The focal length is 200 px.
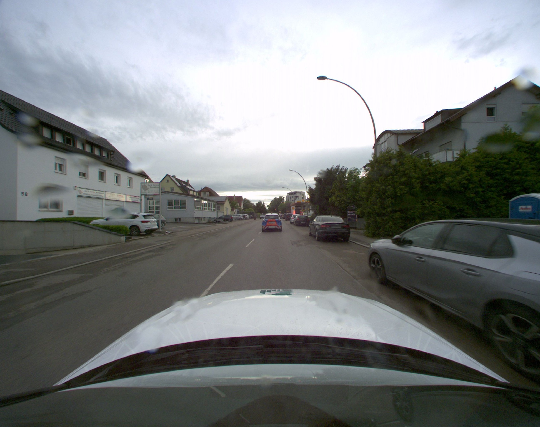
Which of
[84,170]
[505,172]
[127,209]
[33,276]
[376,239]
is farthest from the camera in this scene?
[127,209]

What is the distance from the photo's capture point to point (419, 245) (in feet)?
10.6

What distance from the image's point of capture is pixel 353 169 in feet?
61.4

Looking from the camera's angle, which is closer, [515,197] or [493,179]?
[515,197]

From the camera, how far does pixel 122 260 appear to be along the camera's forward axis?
7.29 metres

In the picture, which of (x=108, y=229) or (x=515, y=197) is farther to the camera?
(x=108, y=229)

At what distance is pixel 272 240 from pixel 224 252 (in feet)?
12.3

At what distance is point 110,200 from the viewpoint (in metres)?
23.1

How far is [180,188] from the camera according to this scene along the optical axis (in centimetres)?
5362

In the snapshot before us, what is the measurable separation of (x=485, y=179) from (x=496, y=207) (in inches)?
63.1

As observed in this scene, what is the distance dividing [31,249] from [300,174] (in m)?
34.7

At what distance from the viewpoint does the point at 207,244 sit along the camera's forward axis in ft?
36.0

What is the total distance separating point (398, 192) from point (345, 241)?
3.78 metres

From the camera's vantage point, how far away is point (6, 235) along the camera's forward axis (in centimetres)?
1140

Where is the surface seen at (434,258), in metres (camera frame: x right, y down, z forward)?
(2.29, 0.65, 2.88)

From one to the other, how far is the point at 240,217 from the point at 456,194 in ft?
155

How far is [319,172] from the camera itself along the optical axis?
2666 cm

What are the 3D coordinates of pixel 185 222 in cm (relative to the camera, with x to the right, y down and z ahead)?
(-1329, 152, 3042)

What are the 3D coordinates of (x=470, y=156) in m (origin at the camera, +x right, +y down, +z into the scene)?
(11.27, -3.15, 11.55)

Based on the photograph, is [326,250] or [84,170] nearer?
[326,250]

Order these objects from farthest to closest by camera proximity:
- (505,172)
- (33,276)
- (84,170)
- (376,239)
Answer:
(84,170) → (505,172) → (33,276) → (376,239)

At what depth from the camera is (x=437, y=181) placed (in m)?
11.2

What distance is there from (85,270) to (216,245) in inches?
196
